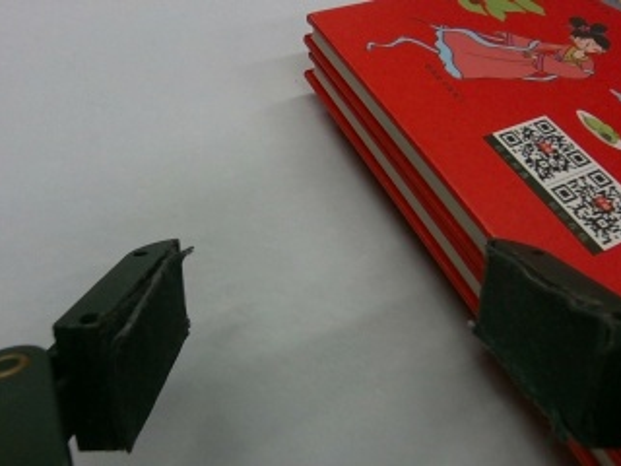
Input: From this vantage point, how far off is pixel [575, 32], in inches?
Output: 6.3
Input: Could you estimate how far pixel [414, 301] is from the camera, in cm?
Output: 13.3
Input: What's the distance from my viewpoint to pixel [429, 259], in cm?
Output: 14.2
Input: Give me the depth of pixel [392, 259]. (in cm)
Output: 14.0
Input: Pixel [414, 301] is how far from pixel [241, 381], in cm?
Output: 5.8
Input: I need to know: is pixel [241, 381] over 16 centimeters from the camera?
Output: No.
